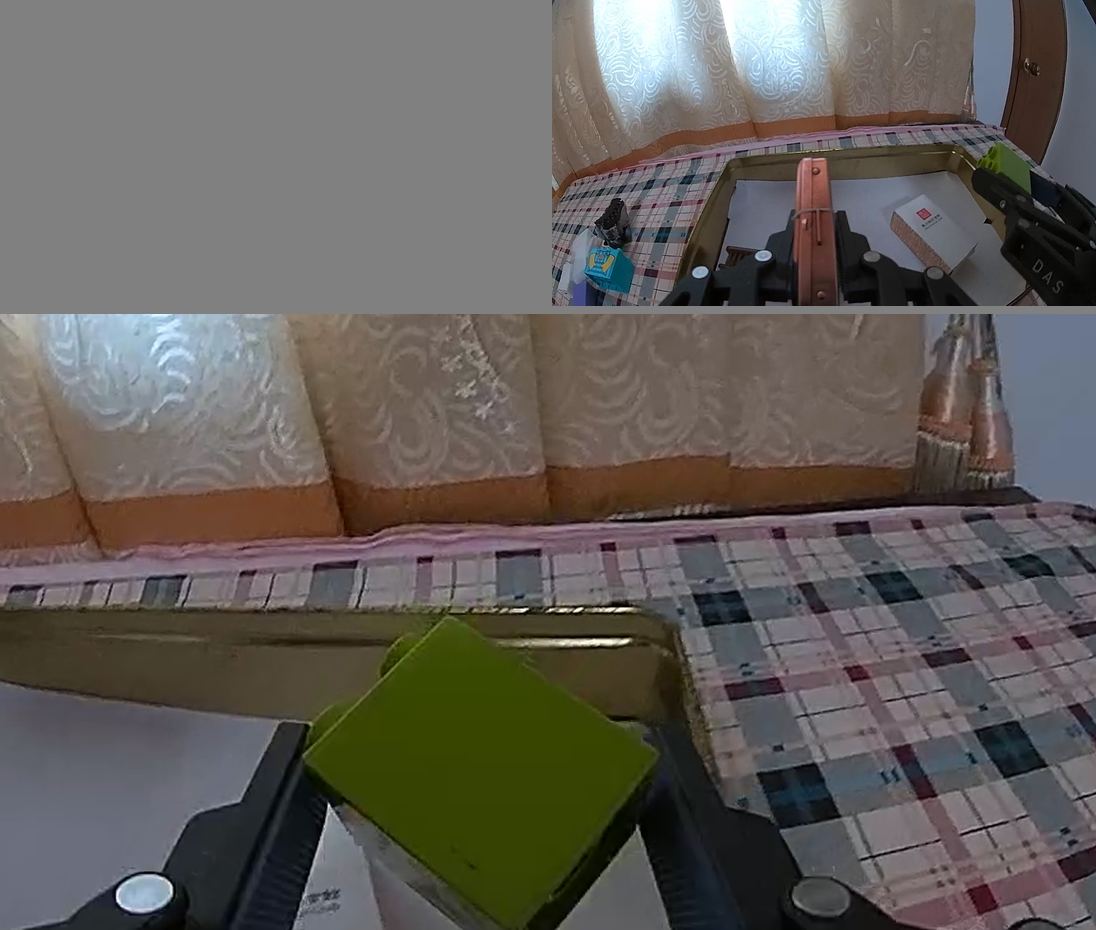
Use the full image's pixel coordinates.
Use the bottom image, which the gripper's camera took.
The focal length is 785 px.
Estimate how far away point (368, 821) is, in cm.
9.8
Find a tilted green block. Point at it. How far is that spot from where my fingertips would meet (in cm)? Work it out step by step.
Where the fingertips would meet: at (483, 756), depth ≈ 12.9 cm
Tilted green block: at (482, 786), depth ≈ 9.9 cm
Ahead = object depth − fingertip depth = 9.9 − 12.9 = -3.0 cm
Right of the fingertips ≈ 0.0 cm
Down from the fingertips ≈ -0.4 cm
Distance = √(ahead² + right² + down²) = √((-3.0)² + 0.0² + (-0.4)²) = 3.0 cm
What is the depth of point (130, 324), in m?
0.332
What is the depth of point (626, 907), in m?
0.178
